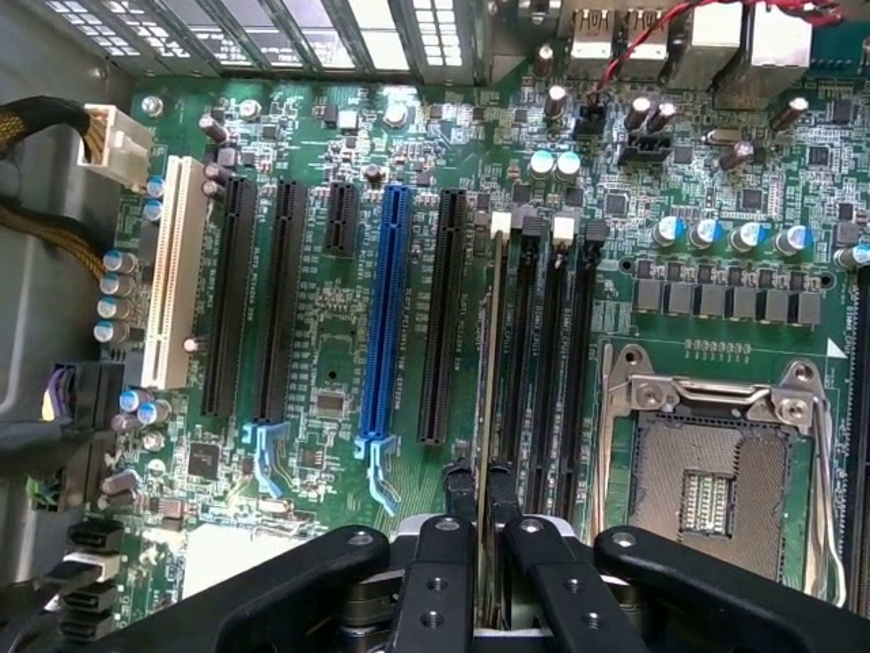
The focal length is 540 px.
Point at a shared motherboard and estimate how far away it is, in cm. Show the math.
Pixel: (375, 285)
Edge pixels: (104, 350), (856, 327)
Span in pixels = √((856 − 104)² + (350 − 327)²) = 752 px
Actual span ≈ 27.4 cm
Depth = focal length × actual span / span in pixels = 540 × 27.4 / 752 = 19.7 cm
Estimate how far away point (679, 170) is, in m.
0.19
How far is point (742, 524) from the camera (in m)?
0.18
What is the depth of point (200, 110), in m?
0.21
